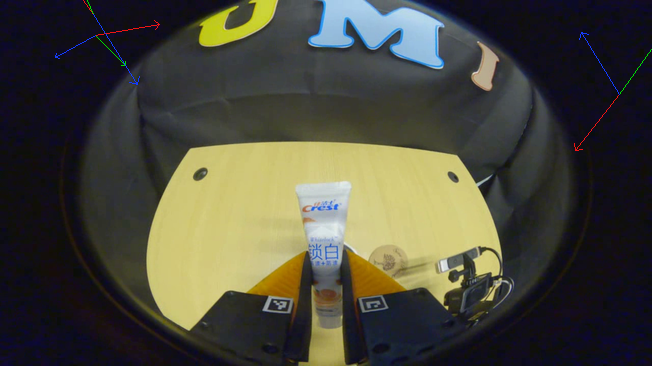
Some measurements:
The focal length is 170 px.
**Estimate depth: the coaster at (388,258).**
Maybe 0.305 m.

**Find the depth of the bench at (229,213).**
It's about 0.349 m away.

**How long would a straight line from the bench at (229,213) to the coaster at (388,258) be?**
About 0.400 m, straight-line.

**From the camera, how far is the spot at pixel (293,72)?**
The camera is 0.357 m from the spot at pixel (293,72).

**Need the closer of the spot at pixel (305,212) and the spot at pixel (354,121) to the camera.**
The spot at pixel (305,212), by the look of it.

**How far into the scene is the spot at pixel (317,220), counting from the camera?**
About 0.107 m from the camera.

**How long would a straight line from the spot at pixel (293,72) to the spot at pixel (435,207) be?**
~0.624 m

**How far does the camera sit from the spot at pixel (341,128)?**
I'd say 0.539 m.

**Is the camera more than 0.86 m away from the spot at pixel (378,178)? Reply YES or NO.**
NO

